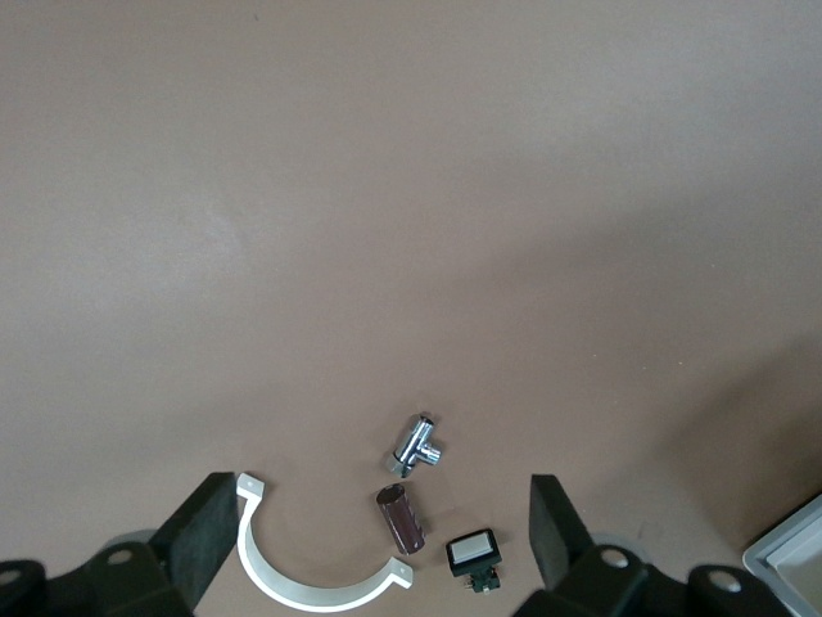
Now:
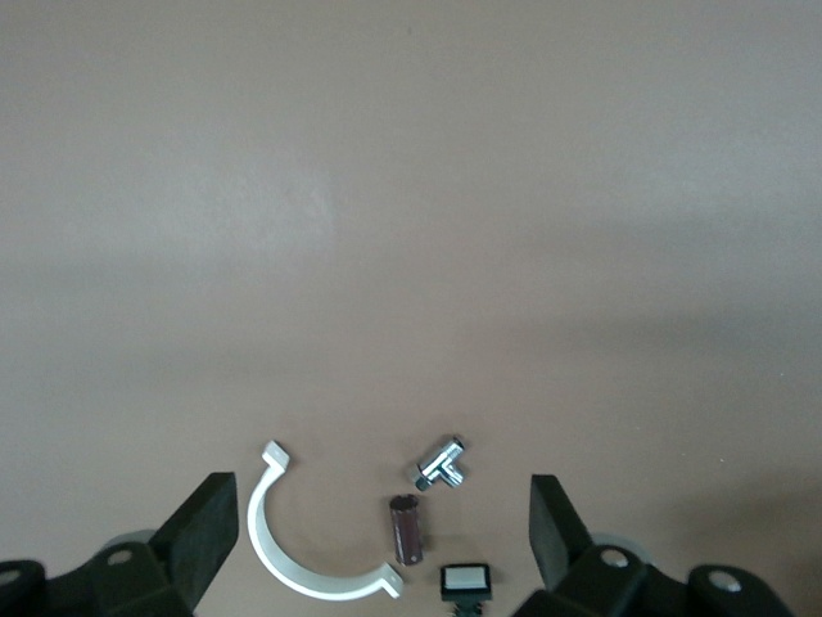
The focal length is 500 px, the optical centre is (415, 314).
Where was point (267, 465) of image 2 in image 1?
[245, 499]
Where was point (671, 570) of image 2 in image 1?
[661, 480]
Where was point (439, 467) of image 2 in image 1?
[415, 449]
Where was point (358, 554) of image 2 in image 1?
[362, 557]
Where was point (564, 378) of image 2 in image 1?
[511, 328]
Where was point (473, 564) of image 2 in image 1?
[475, 533]
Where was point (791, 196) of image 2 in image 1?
[676, 91]
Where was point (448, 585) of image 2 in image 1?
[457, 560]
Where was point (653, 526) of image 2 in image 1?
[634, 444]
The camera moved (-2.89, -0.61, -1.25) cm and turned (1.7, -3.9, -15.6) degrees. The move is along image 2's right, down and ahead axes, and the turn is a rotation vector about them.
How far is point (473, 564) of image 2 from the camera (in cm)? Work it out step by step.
Match in image 1: (475, 533)
Lens distortion: small
Without the rotation = (475, 533) rotated by (-1.7, 3.9, 15.6) degrees = (446, 565)
Shift in x = 446 - 473 = -27 px
Pixels from centre = 446 - 415 = 31 px
Depth = (focal length · move right - pixels from centre · move ahead) / shift = (500 · (-2.89) - 31 · (-1.25)) / (-27) = (-1445 - (-38.75)) / (-27) = -1406.25 / (-27) = 52.1 cm
